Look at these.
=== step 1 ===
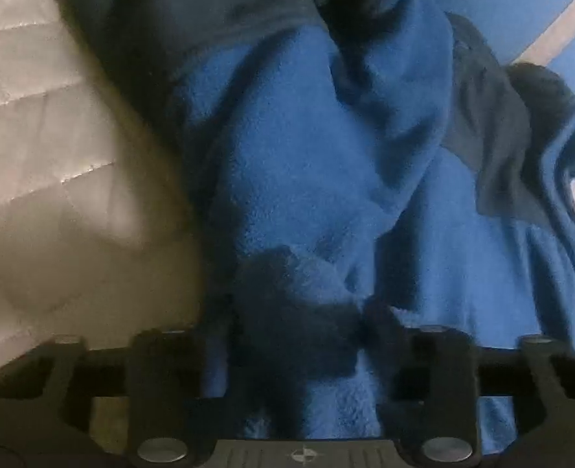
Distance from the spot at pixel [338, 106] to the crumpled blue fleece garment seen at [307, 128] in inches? 1.7in.
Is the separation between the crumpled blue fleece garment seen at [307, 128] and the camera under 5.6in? No.
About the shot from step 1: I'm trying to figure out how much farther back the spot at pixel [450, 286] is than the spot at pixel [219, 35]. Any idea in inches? 2.2in.
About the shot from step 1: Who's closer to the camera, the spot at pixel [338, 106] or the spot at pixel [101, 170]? The spot at pixel [101, 170].
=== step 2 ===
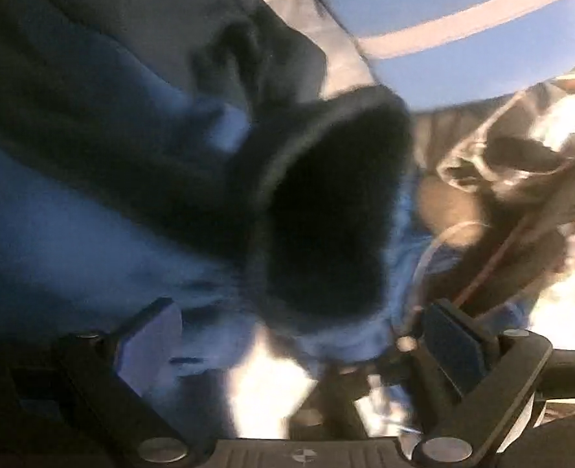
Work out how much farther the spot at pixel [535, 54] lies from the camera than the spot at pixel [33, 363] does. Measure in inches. 17.6in.
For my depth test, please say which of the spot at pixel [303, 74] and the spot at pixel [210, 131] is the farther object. The spot at pixel [303, 74].
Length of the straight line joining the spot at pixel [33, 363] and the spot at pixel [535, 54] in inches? 25.1in.
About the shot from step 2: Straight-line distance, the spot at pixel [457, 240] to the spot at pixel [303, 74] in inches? 16.5in.
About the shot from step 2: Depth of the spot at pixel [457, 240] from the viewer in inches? 26.5in.
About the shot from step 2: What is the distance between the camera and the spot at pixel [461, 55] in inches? 20.9in.
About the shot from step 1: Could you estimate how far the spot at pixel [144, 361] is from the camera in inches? 3.4in.
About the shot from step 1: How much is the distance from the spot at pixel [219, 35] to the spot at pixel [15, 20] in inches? 4.2in.
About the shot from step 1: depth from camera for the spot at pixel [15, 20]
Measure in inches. 7.6in.
